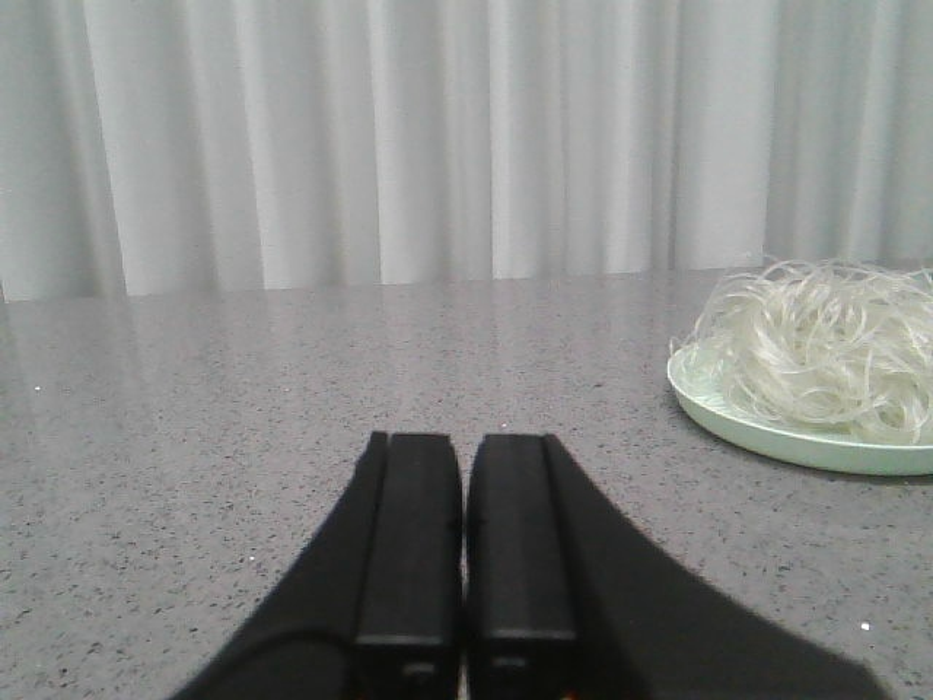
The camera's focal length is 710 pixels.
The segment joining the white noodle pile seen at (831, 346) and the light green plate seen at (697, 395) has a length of 82 millimetres.
